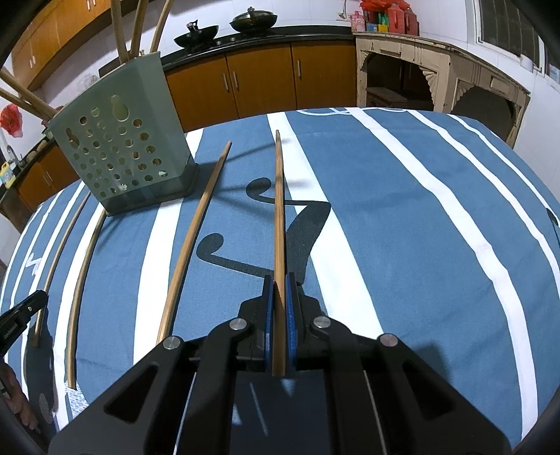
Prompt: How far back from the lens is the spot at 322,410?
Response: 8.1 centimeters

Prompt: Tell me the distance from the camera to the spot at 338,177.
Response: 19.7 centimeters

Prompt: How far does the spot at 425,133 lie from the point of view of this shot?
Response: 25.5 centimeters

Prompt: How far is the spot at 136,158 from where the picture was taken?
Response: 16.4 centimeters

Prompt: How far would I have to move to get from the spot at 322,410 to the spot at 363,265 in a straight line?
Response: 9.5 centimeters

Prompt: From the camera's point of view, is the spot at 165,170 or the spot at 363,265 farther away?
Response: the spot at 165,170

